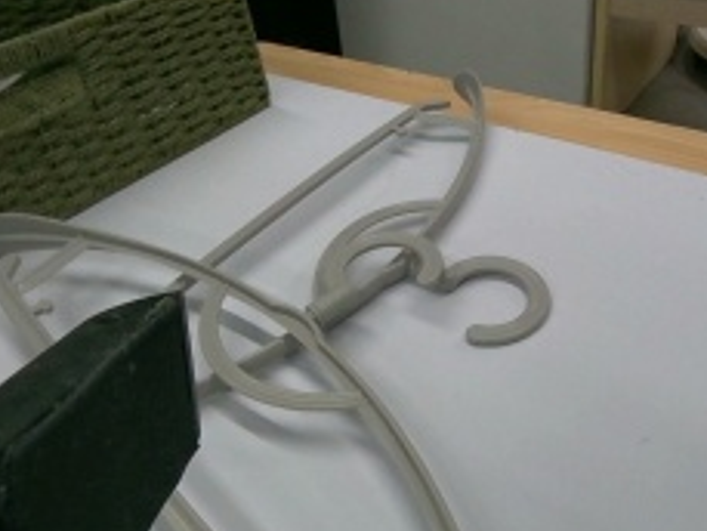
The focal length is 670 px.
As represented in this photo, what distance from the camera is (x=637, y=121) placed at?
0.507 metres

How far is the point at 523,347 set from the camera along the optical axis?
12.95 inches

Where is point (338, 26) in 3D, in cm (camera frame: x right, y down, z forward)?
(-3.6, -64.7, 184.2)

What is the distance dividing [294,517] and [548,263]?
195 mm

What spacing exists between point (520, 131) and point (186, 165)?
10.08 inches

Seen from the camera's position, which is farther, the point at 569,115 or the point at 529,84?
the point at 529,84

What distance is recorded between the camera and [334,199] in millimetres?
463

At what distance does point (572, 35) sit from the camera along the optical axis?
146.3 cm

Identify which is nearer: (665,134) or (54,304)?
(54,304)

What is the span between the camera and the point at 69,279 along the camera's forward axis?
0.442m

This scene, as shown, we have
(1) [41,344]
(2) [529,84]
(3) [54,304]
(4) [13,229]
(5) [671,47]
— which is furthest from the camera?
(5) [671,47]

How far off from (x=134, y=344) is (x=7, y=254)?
0.442 meters

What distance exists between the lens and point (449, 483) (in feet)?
0.917

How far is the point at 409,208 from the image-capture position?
427mm

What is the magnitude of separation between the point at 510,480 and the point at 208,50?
40.7 cm

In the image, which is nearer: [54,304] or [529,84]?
[54,304]

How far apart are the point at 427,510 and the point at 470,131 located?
31.8 centimetres

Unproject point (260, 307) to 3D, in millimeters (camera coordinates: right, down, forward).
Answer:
(-49, 23, 377)

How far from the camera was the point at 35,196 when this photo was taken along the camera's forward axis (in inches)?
18.82

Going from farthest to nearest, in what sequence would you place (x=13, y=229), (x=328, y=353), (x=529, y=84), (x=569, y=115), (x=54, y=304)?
(x=529, y=84)
(x=569, y=115)
(x=13, y=229)
(x=54, y=304)
(x=328, y=353)

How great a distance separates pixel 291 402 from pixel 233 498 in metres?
0.049

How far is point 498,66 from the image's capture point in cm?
162.0

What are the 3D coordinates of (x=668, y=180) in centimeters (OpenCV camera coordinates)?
(20.5, -5.6, 41.6)
